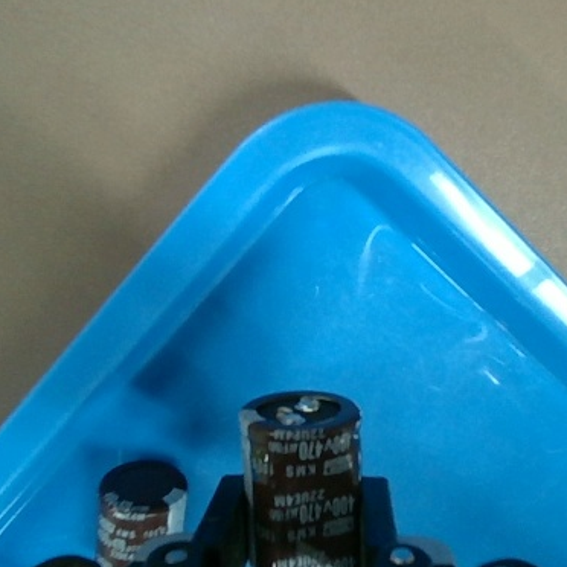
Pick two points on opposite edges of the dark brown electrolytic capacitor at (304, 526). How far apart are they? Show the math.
Physical size ≈ 2.6 cm
Opposite edges: (249, 530), (360, 524)
Apparent size = √((360 - 249)² + (530 - 524)²) = 111 px
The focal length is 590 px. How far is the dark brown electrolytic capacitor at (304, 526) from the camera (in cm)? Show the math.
Distance from the camera = focal length × physical size / apparent size = 590 × 2.6 / 111 = 13.8 cm
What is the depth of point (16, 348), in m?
0.20
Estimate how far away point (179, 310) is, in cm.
17.4
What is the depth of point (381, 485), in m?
0.15
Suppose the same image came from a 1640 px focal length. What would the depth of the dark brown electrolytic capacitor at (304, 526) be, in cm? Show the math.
Distance from the camera = focal length × physical size / apparent size = 1640 × 2.6 / 111 = 38.4 cm
